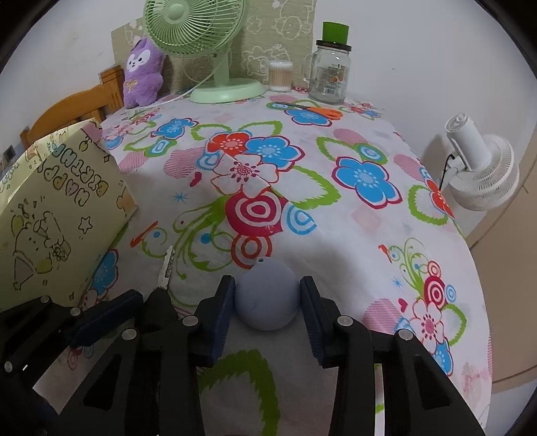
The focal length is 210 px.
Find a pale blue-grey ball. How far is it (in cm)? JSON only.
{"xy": [267, 302], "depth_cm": 10.8}
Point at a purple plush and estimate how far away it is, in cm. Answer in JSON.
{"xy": [143, 74], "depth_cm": 33.7}
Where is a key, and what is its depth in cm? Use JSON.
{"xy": [165, 268], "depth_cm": 13.3}
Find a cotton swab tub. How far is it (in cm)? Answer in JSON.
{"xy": [280, 77], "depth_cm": 37.8}
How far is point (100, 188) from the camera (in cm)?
11.6
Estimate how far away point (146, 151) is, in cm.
23.4
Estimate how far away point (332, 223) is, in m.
0.160
